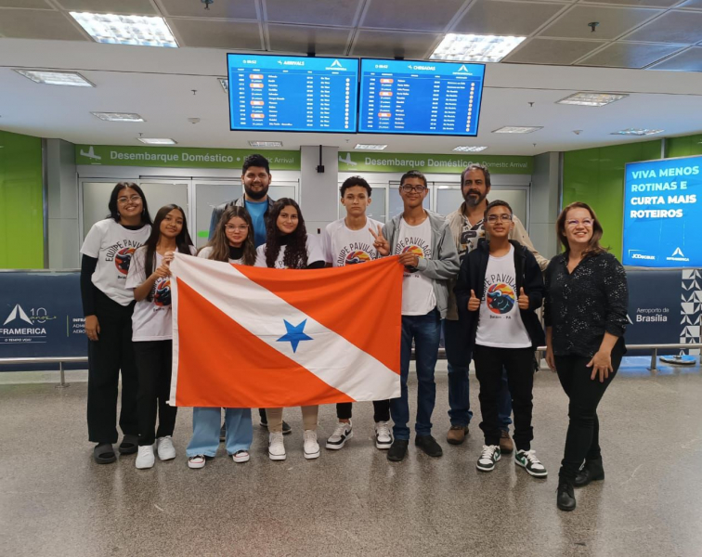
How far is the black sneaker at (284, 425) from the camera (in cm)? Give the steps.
Opposite edges: (259, 421), (292, 430)
Physical size across the view ≈ 24.1 cm
Size in the image = √((292 - 259)² + (430 - 421)²) = 34 px
Focal length ≈ 520 px
Depth = focal length × physical size / size in the image = 520 × 24.1 / 34 = 368.6 cm
